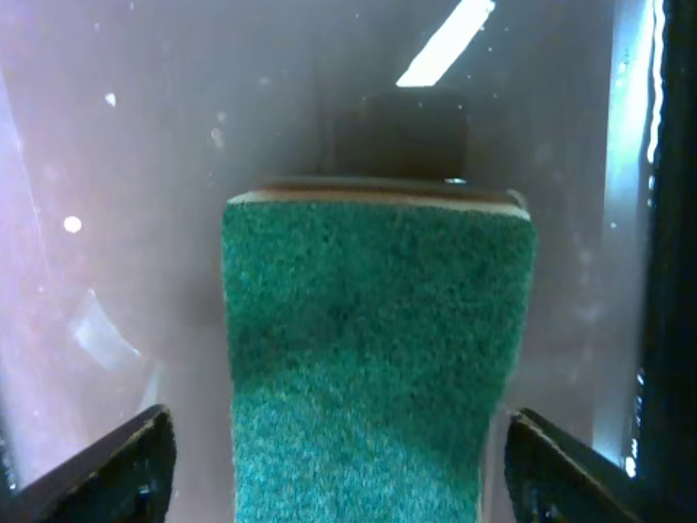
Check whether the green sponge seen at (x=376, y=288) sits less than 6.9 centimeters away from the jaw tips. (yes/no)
yes
